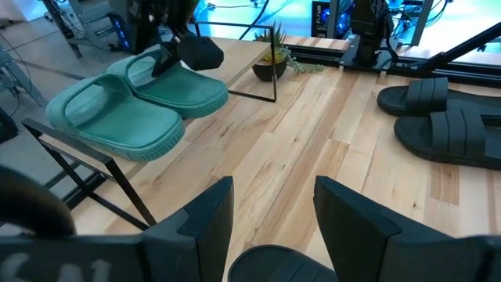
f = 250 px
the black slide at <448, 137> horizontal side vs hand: right
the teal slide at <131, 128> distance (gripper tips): 27.3cm
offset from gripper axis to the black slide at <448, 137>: right: 31.5cm / down: 7.8cm
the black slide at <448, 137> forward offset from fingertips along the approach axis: 30.0cm
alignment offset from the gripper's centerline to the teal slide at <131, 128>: left: 16.6cm / down: 3.6cm
